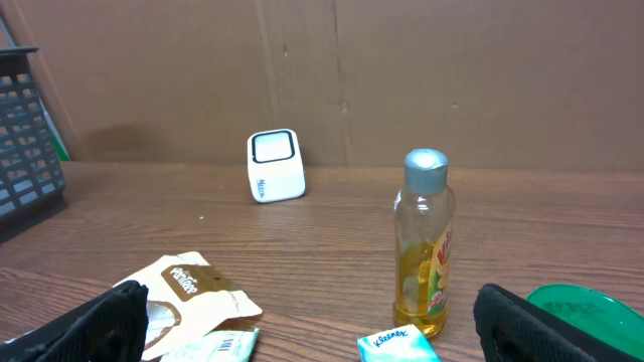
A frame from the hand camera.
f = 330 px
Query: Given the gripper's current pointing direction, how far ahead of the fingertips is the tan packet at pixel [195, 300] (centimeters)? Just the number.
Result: 16.9
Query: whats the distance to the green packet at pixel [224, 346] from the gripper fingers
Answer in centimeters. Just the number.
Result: 22.7
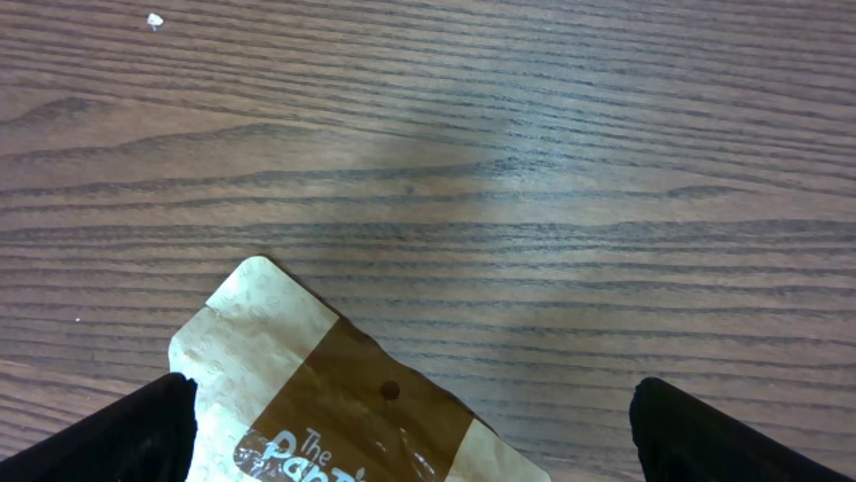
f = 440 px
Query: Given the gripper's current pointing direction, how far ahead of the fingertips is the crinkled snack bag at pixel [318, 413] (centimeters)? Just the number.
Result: 4.5
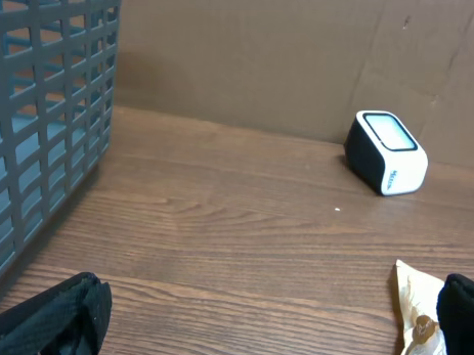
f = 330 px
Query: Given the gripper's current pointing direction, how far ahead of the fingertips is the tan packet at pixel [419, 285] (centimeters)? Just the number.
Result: 15.5
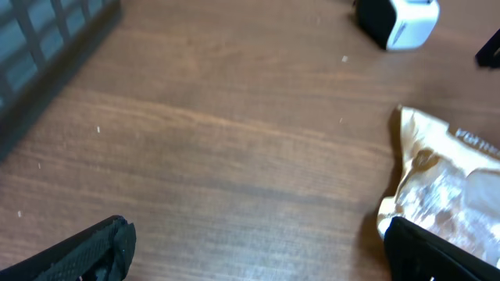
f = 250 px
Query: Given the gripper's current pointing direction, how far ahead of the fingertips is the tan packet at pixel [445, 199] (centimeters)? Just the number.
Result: 8.2
